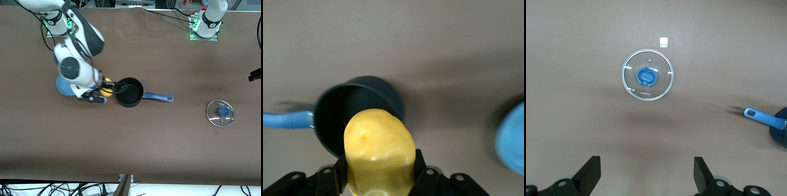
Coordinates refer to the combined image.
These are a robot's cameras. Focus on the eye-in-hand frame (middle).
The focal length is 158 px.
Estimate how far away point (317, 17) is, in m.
0.311
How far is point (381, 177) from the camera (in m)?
0.120
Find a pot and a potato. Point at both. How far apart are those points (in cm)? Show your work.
Pot: pixel (340, 118), depth ≈ 38.1 cm
Potato: pixel (379, 151), depth ≈ 11.9 cm
Difference across the image ≈ 12.1 cm
Depth difference = 38.1 − 11.9 = 26.2 cm
Total distance = √(difference across the image² + depth difference²) = √(12.1² + 26.2²) = 28.9 cm
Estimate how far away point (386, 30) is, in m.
0.298
